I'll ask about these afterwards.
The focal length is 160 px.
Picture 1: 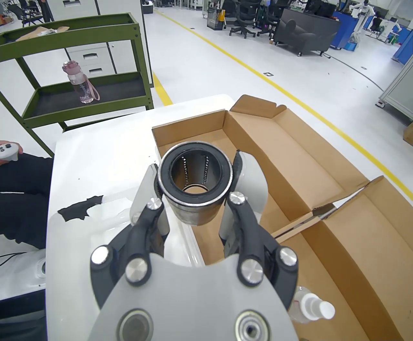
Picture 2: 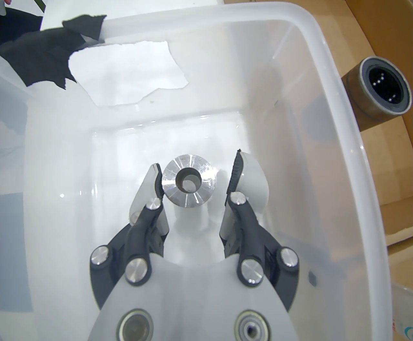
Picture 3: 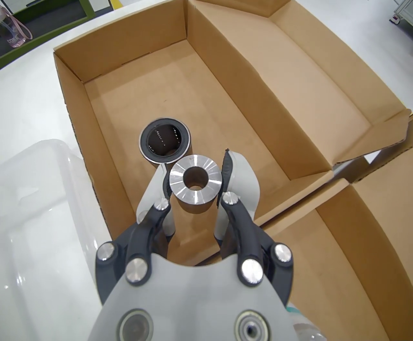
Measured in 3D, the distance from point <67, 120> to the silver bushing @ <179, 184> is 26 centimeters.
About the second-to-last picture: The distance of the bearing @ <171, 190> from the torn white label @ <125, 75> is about 16 centimeters.
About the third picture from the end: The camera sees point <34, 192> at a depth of 49 centimeters.
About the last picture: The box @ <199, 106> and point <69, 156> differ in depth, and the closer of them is point <69, 156>.
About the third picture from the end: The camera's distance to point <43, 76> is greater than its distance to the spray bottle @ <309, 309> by 170 centimeters.
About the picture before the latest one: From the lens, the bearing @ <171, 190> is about 10 centimeters away.
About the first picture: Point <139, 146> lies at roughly 43 centimeters from the camera.
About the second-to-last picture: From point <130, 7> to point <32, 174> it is 25 centimeters.
